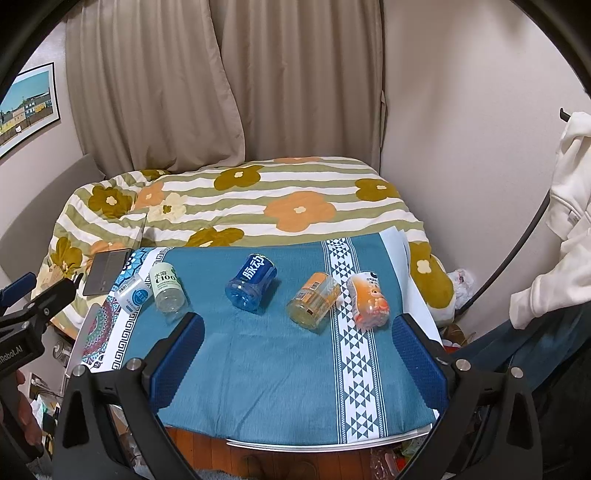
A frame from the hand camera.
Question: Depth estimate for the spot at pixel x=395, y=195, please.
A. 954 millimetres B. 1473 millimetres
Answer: A. 954 millimetres

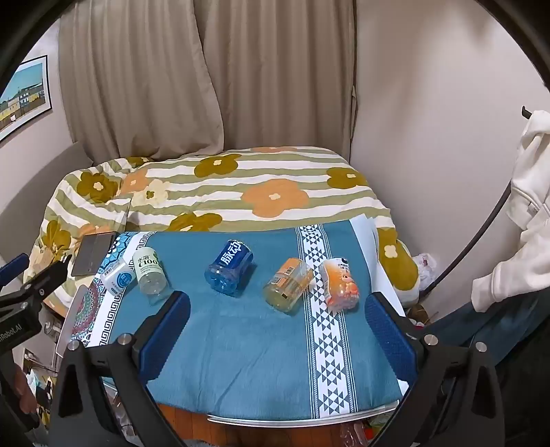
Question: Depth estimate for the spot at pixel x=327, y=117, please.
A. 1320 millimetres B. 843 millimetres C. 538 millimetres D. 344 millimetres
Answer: A. 1320 millimetres

